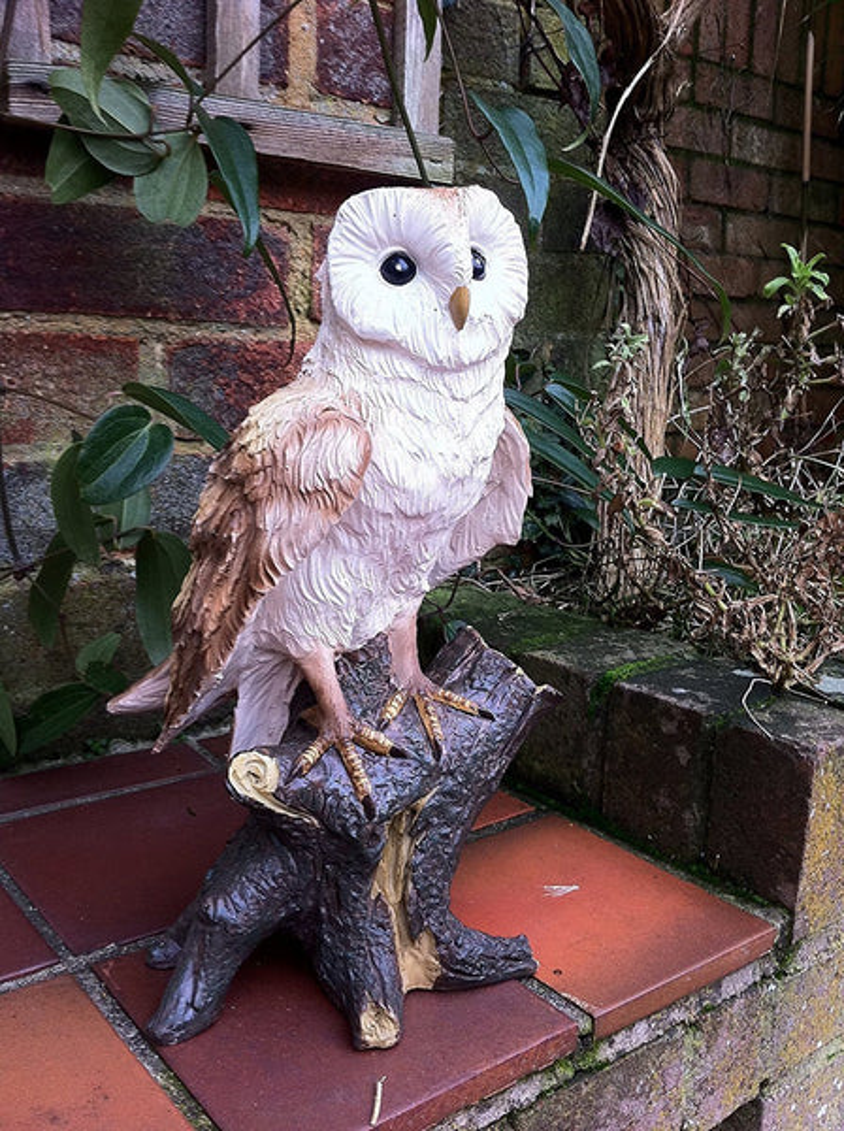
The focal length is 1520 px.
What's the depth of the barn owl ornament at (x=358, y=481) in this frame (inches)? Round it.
About 26 in
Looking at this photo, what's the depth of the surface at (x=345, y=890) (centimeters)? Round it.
About 70 cm
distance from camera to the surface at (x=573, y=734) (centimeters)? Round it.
About 94 cm
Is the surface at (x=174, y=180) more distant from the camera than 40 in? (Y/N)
N
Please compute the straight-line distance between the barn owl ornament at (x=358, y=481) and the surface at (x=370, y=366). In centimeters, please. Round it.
About 5 cm
